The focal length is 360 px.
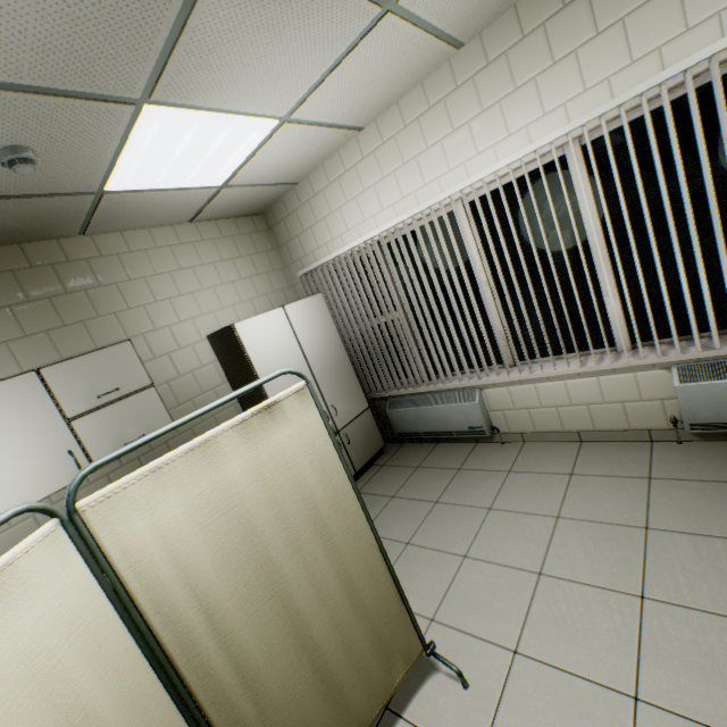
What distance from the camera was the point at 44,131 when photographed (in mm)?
1844

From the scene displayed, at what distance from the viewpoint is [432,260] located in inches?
143

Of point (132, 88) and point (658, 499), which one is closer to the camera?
point (132, 88)

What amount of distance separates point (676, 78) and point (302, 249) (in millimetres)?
3429

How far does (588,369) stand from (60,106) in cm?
368

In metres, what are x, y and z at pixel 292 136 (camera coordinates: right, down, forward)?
(-0.57, -1.82, 2.92)

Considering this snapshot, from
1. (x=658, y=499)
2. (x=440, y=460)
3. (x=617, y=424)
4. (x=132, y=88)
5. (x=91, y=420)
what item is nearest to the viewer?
(x=132, y=88)

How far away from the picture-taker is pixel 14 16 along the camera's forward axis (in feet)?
4.20

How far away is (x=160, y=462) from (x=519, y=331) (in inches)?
113

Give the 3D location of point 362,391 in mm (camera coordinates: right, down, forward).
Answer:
(-7, 336, 4395)

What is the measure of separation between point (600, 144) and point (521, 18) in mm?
978

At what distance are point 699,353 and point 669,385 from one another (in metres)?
0.34

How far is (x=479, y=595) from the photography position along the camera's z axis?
2213 mm

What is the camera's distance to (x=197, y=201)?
11.2 ft

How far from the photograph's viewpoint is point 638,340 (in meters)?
2.58

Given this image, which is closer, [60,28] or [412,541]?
[60,28]

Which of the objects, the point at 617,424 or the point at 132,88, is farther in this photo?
the point at 617,424

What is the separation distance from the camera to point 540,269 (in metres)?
2.79

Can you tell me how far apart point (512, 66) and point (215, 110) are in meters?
2.04

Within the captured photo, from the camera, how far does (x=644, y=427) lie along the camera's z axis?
2.92 metres

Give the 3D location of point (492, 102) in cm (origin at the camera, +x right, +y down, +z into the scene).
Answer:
(95, -192, 268)

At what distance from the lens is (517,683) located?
5.62 ft

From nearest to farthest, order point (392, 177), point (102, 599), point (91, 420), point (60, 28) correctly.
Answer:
point (102, 599) → point (60, 28) → point (91, 420) → point (392, 177)
